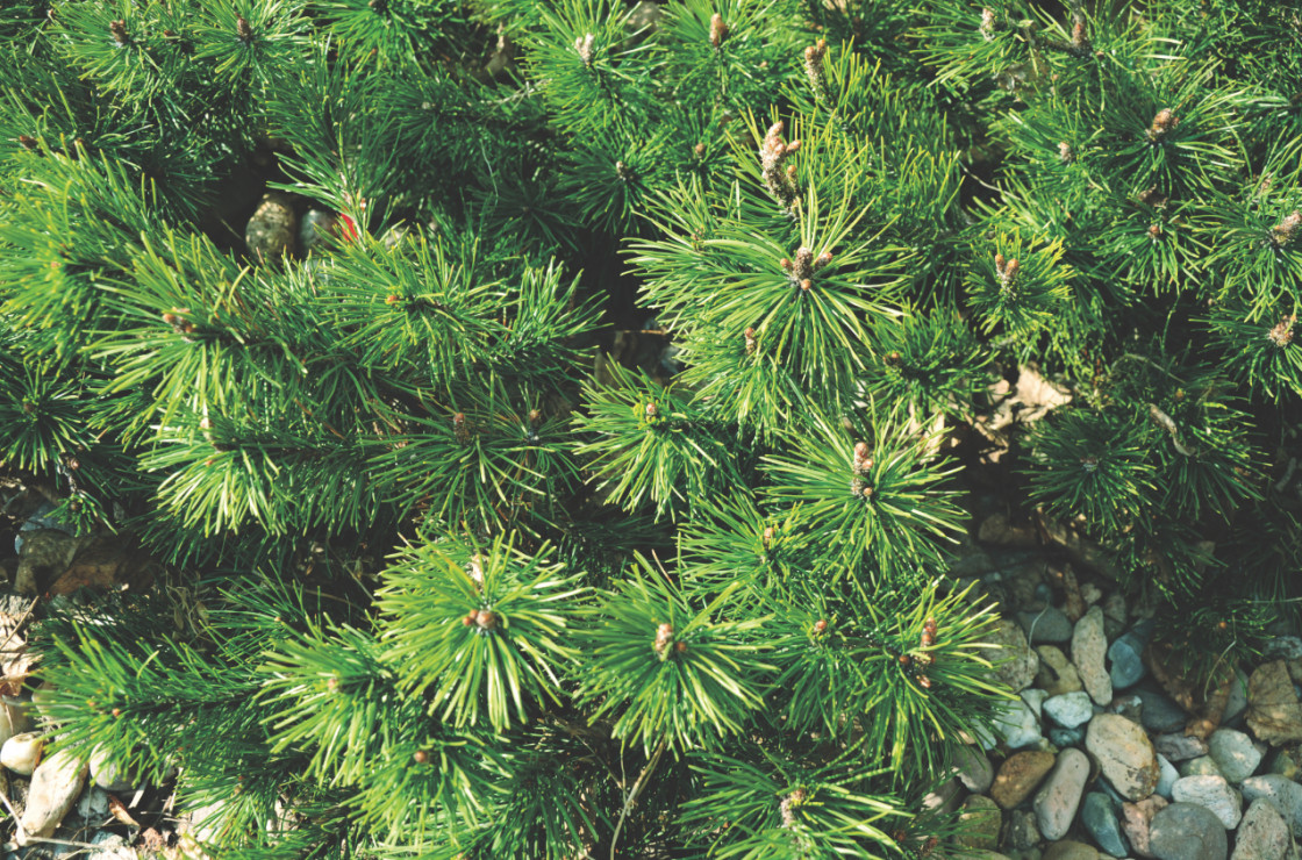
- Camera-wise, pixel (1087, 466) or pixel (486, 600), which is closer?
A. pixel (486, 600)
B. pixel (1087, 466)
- A.
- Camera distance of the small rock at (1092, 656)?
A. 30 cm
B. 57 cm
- B.
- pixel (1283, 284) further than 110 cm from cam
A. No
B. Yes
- A.
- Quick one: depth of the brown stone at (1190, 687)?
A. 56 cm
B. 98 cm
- A.
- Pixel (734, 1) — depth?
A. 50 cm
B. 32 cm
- A.
